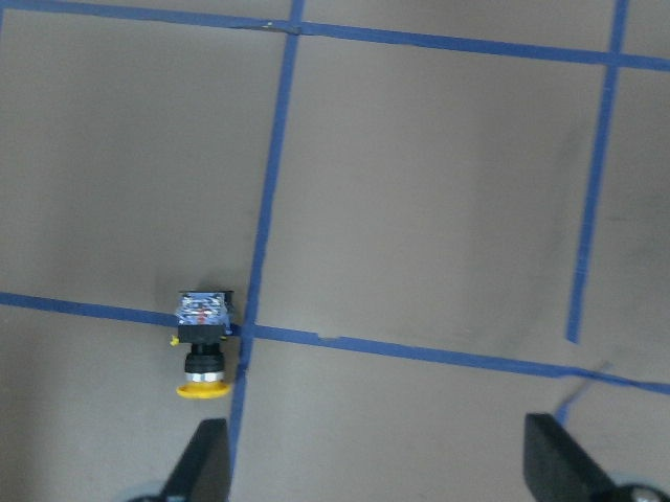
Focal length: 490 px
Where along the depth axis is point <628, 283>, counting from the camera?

Roughly 36.1 centimetres from the viewpoint.

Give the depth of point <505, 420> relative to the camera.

Somewhere near 36.5 centimetres.

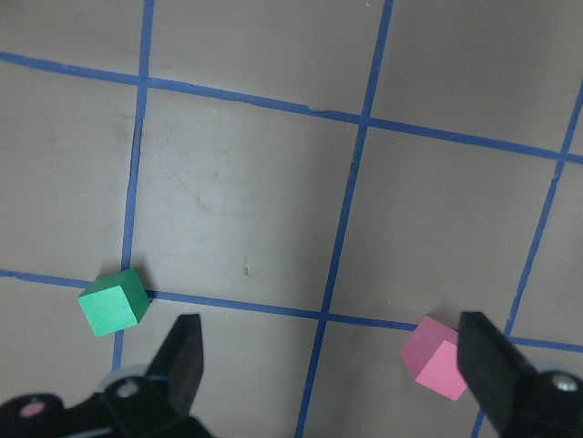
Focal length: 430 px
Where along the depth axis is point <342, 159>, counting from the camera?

Roughly 47.8 centimetres from the viewpoint.

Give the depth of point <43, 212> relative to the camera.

Somewhere near 46.9 centimetres.

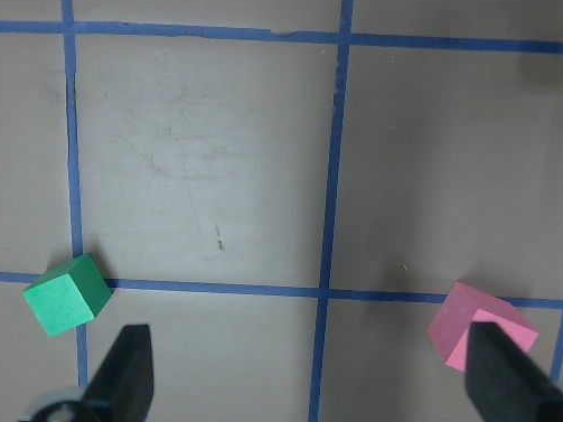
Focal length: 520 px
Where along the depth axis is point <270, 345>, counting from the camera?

Roughly 52.8 centimetres from the viewpoint.

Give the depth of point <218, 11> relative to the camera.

Somewhere near 44.4 centimetres.

